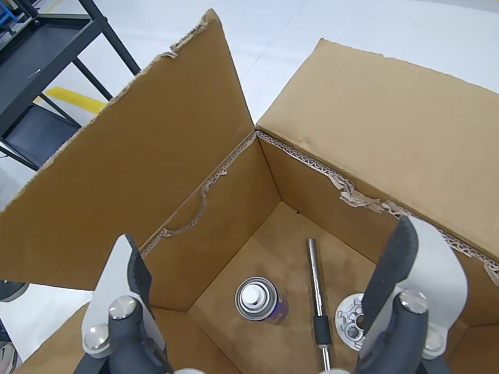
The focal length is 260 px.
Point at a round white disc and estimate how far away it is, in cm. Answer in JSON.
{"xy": [349, 325], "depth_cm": 31.0}
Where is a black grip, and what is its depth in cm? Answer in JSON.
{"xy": [322, 331], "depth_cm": 30.7}
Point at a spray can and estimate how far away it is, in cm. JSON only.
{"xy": [258, 301], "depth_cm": 24.7}
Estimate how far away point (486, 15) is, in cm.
133.6
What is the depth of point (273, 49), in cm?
152.3
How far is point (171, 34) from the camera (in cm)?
177.0
